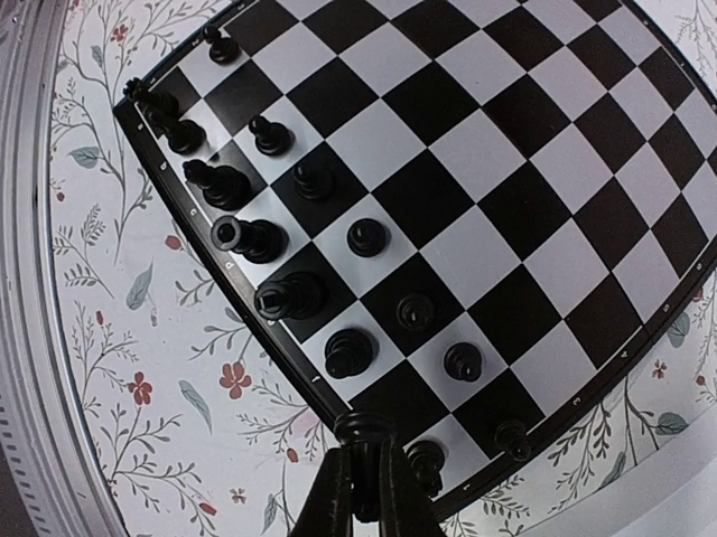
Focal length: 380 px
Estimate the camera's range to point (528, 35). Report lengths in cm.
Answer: 15.4 centimetres.
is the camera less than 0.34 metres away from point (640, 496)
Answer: Yes.
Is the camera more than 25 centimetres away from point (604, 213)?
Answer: No.
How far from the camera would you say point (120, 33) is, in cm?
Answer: 19.6 centimetres.
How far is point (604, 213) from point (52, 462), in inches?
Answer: 14.9 inches.
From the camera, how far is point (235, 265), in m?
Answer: 0.163 metres.
